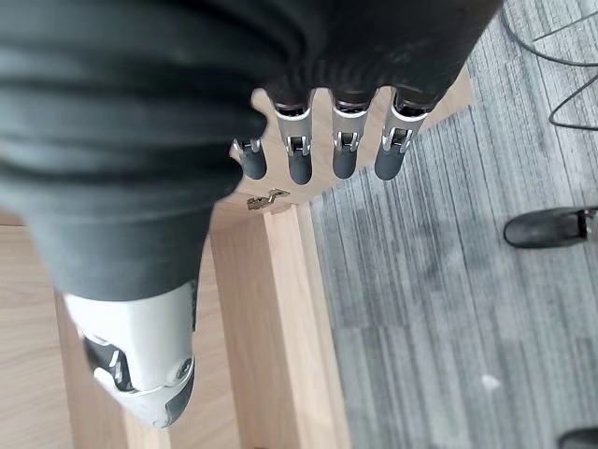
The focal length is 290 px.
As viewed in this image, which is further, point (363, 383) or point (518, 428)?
point (363, 383)

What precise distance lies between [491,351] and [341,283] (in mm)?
328

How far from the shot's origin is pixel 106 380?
0.061m

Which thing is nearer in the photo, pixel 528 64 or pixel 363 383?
pixel 528 64

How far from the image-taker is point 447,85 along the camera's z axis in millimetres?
87

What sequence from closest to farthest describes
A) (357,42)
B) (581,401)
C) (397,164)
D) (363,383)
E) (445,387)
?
(357,42) → (397,164) → (581,401) → (445,387) → (363,383)

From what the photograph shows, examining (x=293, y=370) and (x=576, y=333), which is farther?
(x=293, y=370)

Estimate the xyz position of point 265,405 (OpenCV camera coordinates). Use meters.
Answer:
(-0.051, 0.458, 0.804)

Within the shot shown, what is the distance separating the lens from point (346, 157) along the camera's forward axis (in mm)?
172

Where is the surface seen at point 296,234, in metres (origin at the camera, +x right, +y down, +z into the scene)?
(0.031, -0.010, 0.743)

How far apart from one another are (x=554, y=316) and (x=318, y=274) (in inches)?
18.28

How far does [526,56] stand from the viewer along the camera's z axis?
519 mm

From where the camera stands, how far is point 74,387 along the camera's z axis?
0.586m

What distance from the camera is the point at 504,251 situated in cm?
54.6

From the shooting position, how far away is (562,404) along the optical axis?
19.50 inches

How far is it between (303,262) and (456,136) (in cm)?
42.4

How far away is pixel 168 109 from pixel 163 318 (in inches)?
1.59

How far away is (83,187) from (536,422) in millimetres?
756

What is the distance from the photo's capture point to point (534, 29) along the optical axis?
510 millimetres

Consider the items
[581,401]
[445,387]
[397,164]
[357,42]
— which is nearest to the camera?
[357,42]

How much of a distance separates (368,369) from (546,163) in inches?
21.67

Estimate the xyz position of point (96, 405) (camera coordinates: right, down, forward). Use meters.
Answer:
(-0.350, 0.313, 0.546)

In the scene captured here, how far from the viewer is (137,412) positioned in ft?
0.234
